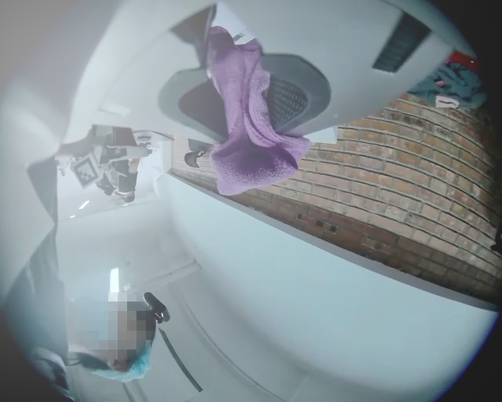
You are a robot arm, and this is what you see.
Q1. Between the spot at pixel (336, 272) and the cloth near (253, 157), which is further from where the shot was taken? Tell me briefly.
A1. It would be the spot at pixel (336, 272).

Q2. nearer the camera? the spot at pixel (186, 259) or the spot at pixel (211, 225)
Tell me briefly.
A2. The spot at pixel (211, 225) is closest.

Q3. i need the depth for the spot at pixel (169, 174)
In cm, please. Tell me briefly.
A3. Around 235.5 cm.

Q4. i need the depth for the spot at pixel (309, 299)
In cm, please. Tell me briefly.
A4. It's about 52.0 cm away.

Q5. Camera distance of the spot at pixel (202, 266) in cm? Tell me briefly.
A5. Close to 165.3 cm.

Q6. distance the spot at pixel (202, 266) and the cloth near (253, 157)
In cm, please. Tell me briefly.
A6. Around 200.9 cm, point to point.

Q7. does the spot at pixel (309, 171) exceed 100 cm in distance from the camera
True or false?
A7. false

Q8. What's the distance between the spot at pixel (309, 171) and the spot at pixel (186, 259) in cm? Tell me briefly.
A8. About 265.4 cm, straight-line.

